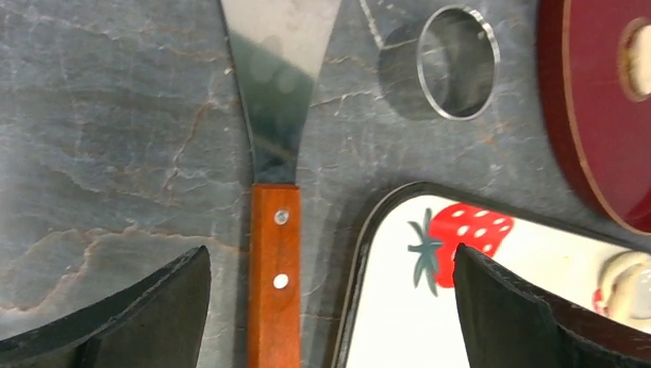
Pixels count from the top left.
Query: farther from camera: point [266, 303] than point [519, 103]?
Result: no
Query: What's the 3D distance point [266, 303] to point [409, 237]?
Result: roughly 0.099 meters
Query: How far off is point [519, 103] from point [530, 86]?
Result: roughly 0.017 meters
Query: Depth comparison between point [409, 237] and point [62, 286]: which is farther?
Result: point [409, 237]
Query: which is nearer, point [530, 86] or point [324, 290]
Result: point [324, 290]
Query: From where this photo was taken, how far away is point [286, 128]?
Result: roughly 0.226 meters
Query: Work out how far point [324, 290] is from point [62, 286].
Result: roughly 0.122 meters
